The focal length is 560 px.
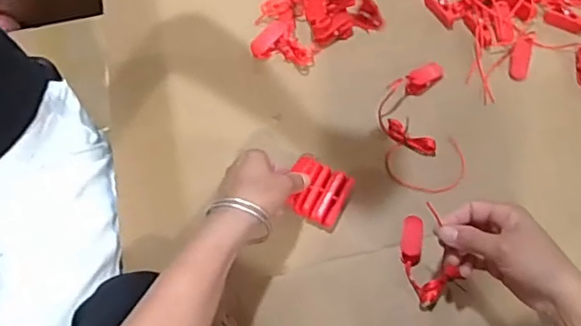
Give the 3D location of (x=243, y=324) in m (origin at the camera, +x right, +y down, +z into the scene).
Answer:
(-0.046, 0.164, 0.582)

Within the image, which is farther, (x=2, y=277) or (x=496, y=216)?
(x=2, y=277)

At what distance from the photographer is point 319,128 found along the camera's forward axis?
2.109ft

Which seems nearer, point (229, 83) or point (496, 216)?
point (496, 216)

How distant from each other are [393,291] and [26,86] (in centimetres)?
48.3

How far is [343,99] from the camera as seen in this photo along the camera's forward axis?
658 mm

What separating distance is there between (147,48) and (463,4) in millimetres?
390

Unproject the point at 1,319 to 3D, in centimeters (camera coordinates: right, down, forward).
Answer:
(-28.3, 15.6, 59.9)

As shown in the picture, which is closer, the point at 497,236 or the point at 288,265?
the point at 497,236

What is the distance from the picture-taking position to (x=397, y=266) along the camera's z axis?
0.573m

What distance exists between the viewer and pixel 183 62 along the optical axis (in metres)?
0.704

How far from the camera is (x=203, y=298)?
0.448m

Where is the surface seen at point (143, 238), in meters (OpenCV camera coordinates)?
(-0.165, 0.086, 0.666)

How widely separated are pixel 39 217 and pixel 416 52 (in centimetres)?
48.5

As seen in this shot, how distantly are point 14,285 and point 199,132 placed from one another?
248 millimetres

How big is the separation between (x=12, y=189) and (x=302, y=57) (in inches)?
14.49

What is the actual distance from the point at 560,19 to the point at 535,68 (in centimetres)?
7.0

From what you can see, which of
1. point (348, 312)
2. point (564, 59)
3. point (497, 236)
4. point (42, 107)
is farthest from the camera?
point (42, 107)

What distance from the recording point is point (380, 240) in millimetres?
584

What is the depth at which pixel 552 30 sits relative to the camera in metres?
0.648

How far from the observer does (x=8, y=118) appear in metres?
0.688

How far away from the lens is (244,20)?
70.8cm

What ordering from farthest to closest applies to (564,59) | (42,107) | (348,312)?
1. (42,107)
2. (564,59)
3. (348,312)
